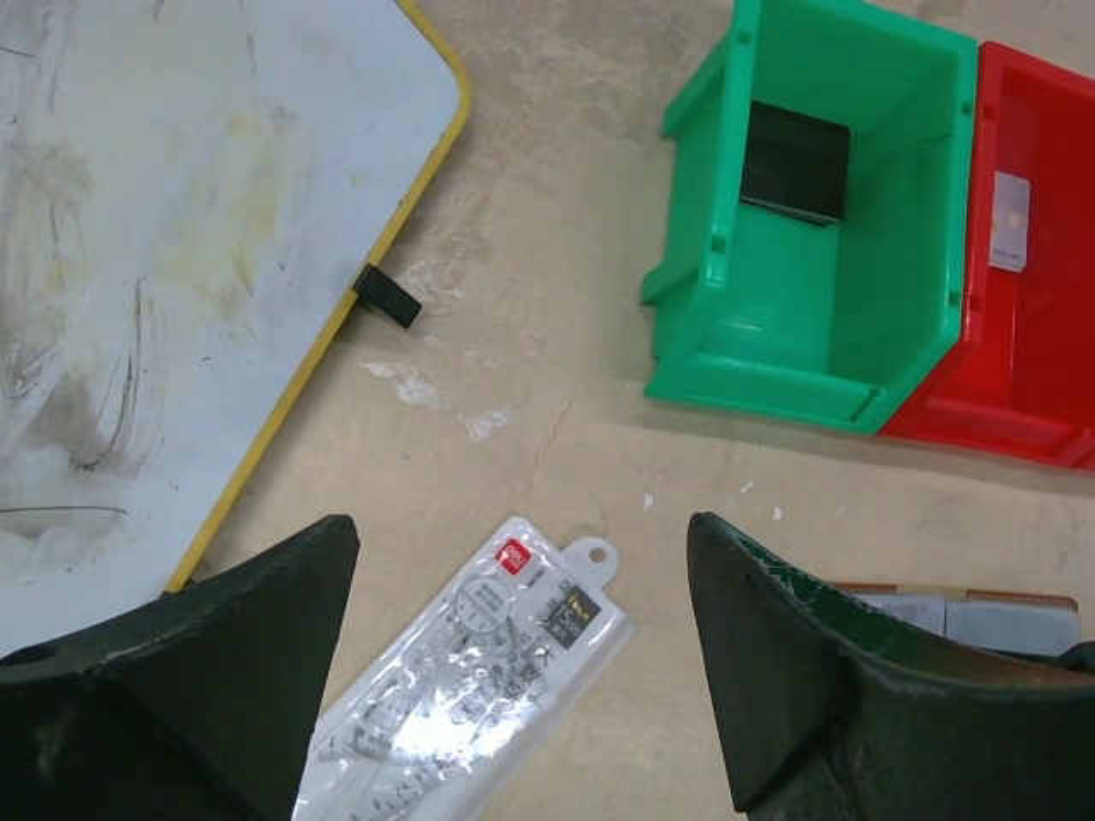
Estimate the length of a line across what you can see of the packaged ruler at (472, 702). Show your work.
Real size: about 8.2 cm
Endpoints: (400, 634), (528, 755)
Size in pixels = sqrt((528 - 400)^2 + (755 - 634)^2) = 176 px
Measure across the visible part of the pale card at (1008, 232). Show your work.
Real size: about 5.7 cm
Endpoints: (1007, 270), (1012, 174)
Size in pixels = sqrt((1012 - 1007)^2 + (270 - 174)^2) = 96 px
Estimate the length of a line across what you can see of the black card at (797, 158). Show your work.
Real size: about 5.5 cm
Endpoints: (783, 213), (809, 117)
Size in pixels = sqrt((809 - 783)^2 + (213 - 117)^2) = 99 px
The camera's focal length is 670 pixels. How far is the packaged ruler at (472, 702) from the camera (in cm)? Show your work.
Depth = focal length * real size / size in pixels = 670 * 8.2 / 176 = 31.2 cm
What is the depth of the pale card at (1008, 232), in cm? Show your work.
Depth = focal length * real size / size in pixels = 670 * 5.7 / 96 = 39.8 cm
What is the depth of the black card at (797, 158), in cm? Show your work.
Depth = focal length * real size / size in pixels = 670 * 5.5 / 99 = 37.2 cm
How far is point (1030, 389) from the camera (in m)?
0.369
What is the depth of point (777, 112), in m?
0.349
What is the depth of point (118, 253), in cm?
21.9
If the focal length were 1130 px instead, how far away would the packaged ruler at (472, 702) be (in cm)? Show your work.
Depth = focal length * real size / size in pixels = 1130 * 8.2 / 176 = 52.6 cm
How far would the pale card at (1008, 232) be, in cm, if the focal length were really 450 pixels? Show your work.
Depth = focal length * real size / size in pixels = 450 * 5.7 / 96 = 26.7 cm
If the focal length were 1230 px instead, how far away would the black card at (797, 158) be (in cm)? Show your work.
Depth = focal length * real size / size in pixels = 1230 * 5.5 / 99 = 68.3 cm
